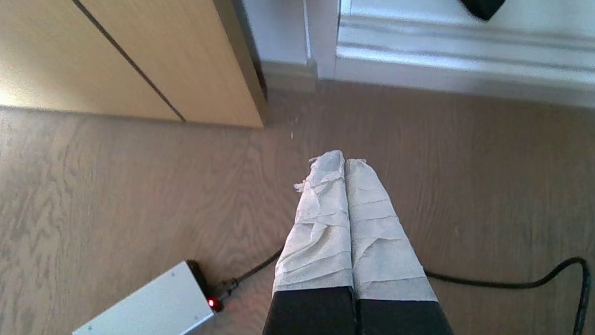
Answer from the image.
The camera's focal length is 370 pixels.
Q: Tell me the distance from the camera to the wooden floor at (85, 210). (in cm) Tell me briefly.
A: I'd say 65.6 centimeters.
Q: Distance of the point at (39, 209) from the lens? (in cm) Tell me briefly.
A: Around 65.8 centimeters.
Q: Depth estimate for the point at (444, 160), please. (in cm) Tell me briefly.
A: I'd estimate 65.8 centimeters.
Q: Estimate the distance between the camera and the point at (515, 313). (in cm) Tell me briefly.
A: The point at (515, 313) sits about 57.6 centimeters away.
Q: what is distance between the wooden floor at (85, 210) and the point at (521, 175)
(in cm) Tell me briefly.
A: I get 78.3 centimeters.
